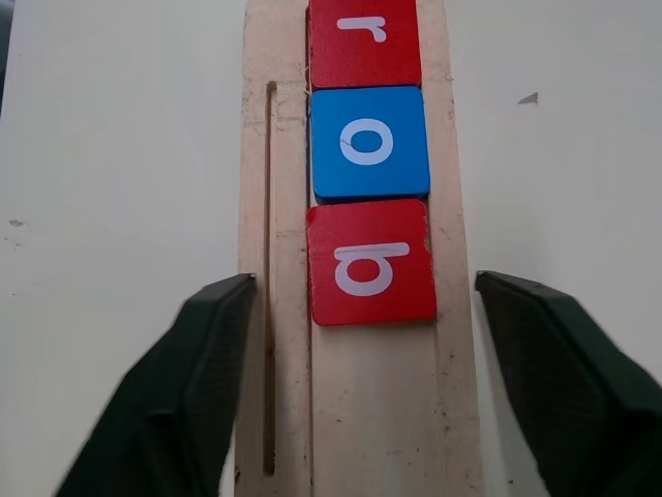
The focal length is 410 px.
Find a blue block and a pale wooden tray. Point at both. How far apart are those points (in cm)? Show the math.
Blue block: at (368, 139), depth ≈ 10.3 cm
Pale wooden tray: at (364, 411), depth ≈ 9.5 cm
Gap in the image plane ≈ 6.6 cm
Depth gap = 10.3 - 9.5 = 0.8 cm
Straight-line distance = sqrt(gap in the image plane^2 + depth gap^2) = sqrt(6.6^2 + 0.8^2) = 6.6 cm
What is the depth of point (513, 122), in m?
0.120
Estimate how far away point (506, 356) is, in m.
0.090
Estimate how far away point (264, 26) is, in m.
0.116
